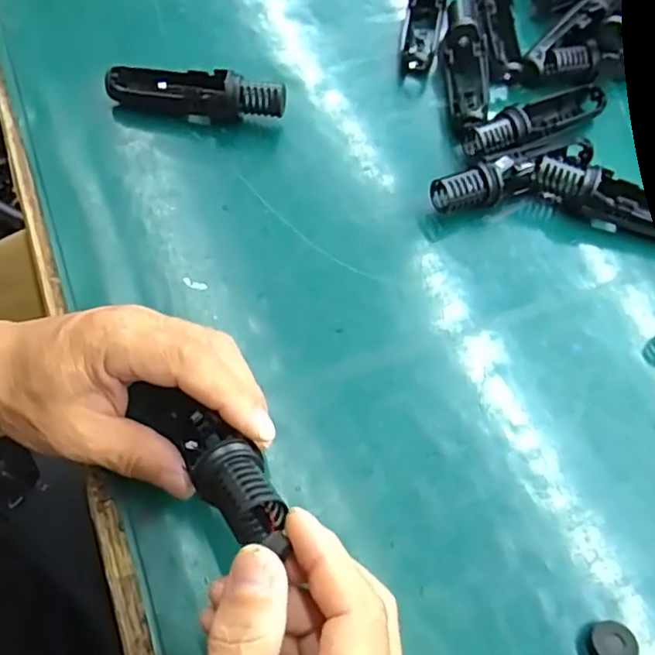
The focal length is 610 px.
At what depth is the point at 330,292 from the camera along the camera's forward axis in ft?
1.261

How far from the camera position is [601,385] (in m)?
0.367

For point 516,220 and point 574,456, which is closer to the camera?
point 574,456

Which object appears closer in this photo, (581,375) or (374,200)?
(581,375)

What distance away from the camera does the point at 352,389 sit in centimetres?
35.4

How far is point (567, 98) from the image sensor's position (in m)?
0.463

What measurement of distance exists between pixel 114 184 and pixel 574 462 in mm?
332

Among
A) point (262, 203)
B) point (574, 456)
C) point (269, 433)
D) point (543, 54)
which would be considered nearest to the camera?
point (269, 433)

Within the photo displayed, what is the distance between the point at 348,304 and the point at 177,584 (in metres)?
0.184

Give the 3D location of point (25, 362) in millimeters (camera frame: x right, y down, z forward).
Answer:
(-134, 16, 272)

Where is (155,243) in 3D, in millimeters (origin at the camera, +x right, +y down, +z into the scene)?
(-108, -53, 383)

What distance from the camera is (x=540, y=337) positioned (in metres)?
0.378

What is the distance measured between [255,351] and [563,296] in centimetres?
19.9

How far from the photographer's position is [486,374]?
0.363 m

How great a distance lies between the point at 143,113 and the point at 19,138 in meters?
0.083

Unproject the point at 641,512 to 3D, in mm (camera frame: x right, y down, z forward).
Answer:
(171, 101, 333)

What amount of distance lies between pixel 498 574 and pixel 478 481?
4.7 cm

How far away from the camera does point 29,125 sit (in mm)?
420

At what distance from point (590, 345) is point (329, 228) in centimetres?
18.0

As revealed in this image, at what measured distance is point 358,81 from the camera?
468mm

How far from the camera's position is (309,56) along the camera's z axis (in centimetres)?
47.4

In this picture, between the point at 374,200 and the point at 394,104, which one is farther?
the point at 394,104

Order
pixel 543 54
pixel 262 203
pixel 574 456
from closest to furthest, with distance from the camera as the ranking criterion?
pixel 574 456 → pixel 262 203 → pixel 543 54
